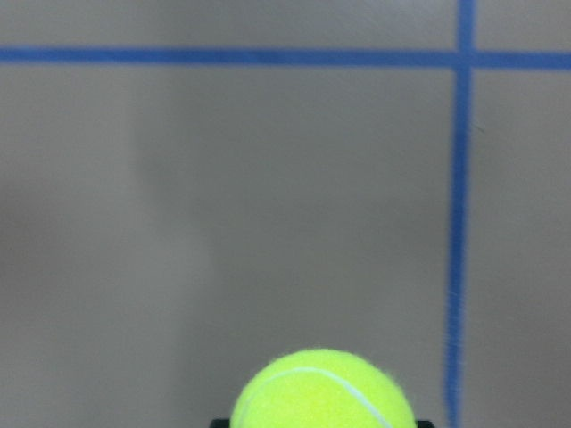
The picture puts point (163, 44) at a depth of 266 mm.
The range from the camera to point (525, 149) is 250 mm.
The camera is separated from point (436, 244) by 259 mm.
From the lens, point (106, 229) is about 280 mm away.
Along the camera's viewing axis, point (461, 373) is 264 mm out.
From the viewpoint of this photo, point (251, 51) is 261 mm away.
